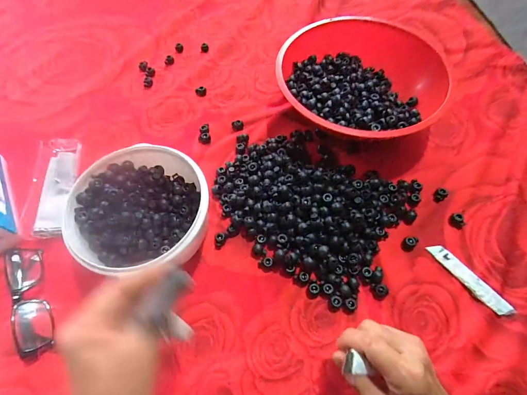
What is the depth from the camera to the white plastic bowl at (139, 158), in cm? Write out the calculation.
Opposite edges: (63, 211), (207, 211)
Real size across the line of sight ≈ 18.6 cm
Size in the image = 207 − 63 = 144 px
Focal length ≈ 290 px
Distance = focal length × real size ÷ size in the image = 290 × 18.6 ÷ 144 = 37.5 cm
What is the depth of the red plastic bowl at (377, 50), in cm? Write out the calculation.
Opposite edges: (276, 77), (451, 77)
Real size across the line of sight ≈ 26.9 cm
Size in the image = 451 − 276 = 175 px
Distance = focal length × real size ÷ size in the image = 290 × 26.9 ÷ 175 = 44.6 cm
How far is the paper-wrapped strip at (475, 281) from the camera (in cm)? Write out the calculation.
Opposite edges: (430, 246), (509, 315)
Real size across the line of sight ≈ 12.7 cm
Size in the image = √((509 − 430)² + (315 − 246)²) = 105 px
Distance = focal length × real size ÷ size in the image = 290 × 12.7 ÷ 105 = 35.1 cm
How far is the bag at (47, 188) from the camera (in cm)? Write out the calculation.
Opposite edges: (65, 138), (38, 237)
Real size across the line of sight ≈ 14.8 cm
Size in the image = √((65 − 38)² + (237 − 138)²) = 103 px
Distance = focal length × real size ÷ size in the image = 290 × 14.8 ÷ 103 = 41.7 cm
